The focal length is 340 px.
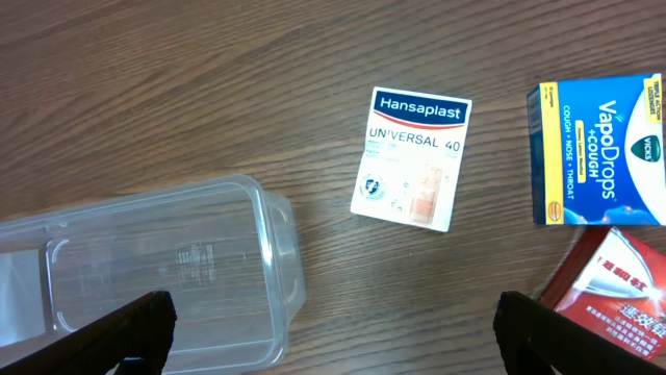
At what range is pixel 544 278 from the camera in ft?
0.917

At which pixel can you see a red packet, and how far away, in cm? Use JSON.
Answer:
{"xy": [614, 297], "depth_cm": 24.3}

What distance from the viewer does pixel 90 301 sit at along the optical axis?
36.6 centimetres

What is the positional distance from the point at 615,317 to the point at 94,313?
483 millimetres

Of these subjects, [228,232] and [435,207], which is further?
[228,232]

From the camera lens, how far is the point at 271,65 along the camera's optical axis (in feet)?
1.111

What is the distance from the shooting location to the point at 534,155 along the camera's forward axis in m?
0.278

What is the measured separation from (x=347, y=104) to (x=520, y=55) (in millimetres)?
157

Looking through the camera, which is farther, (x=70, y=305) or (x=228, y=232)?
(x=70, y=305)

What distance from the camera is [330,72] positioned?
32.6cm

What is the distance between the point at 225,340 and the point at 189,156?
0.189m

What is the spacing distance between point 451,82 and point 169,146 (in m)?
0.290

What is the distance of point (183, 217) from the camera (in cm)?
34.7

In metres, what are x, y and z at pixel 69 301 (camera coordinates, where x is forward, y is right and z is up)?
(0.372, -0.290, -0.128)

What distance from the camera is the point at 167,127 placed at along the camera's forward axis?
359 mm

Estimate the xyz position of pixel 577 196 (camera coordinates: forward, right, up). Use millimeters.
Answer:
(254, 187, -8)

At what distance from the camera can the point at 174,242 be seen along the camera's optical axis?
1.140 feet

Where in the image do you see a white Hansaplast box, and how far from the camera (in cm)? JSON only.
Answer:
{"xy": [410, 157], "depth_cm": 26.8}

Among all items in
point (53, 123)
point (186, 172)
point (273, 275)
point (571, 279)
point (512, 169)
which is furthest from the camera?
point (53, 123)
